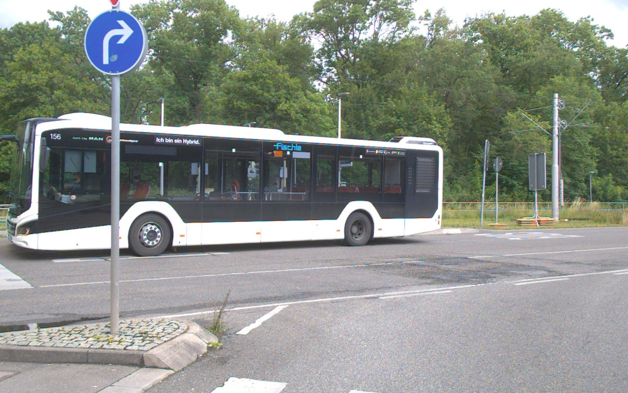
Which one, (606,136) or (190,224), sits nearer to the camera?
(190,224)

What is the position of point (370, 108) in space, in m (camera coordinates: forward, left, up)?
(66.81, -6.26, 9.23)

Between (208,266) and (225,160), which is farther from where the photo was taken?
(225,160)

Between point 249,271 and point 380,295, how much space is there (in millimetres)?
3524

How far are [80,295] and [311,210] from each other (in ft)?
26.7

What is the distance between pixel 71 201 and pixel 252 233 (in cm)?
437

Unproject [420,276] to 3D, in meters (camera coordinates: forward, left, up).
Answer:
(11.22, -1.96, -1.40)

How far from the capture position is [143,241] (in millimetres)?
13801

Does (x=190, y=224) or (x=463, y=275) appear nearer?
(x=463, y=275)

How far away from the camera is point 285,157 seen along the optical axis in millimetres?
18144

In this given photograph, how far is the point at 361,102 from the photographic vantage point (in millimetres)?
67852

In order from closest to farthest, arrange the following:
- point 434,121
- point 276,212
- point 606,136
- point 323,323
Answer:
point 323,323
point 276,212
point 434,121
point 606,136

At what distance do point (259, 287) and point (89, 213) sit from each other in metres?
5.33

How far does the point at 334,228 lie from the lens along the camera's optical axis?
1664cm

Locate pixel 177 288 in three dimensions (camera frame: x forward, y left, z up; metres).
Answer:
(9.43, 2.12, -1.36)

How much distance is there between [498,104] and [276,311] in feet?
241

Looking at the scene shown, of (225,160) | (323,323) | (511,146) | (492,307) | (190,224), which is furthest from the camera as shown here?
(511,146)

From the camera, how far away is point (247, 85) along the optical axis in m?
42.1

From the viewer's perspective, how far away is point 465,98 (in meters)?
64.3

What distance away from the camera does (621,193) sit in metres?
61.8

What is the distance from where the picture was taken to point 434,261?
1362 cm

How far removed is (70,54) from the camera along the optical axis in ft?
195

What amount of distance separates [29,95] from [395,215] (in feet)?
150
